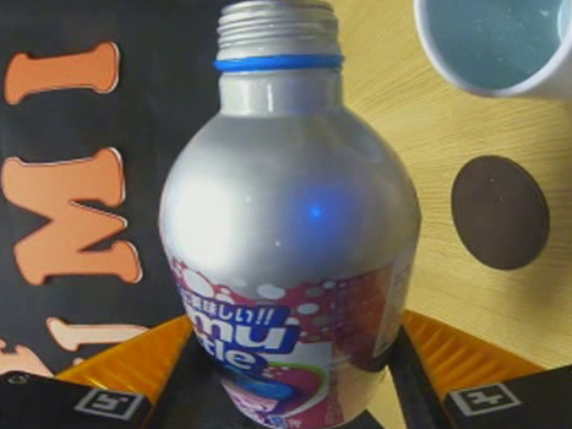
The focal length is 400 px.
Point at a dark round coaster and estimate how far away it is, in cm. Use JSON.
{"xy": [496, 196], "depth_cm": 21.3}
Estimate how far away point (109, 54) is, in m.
0.69
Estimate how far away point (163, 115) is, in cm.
72.2
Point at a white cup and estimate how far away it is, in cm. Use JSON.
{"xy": [550, 15], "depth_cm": 13.0}
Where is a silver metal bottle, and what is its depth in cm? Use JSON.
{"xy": [289, 196], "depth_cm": 7.8}
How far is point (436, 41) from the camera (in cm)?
12.4
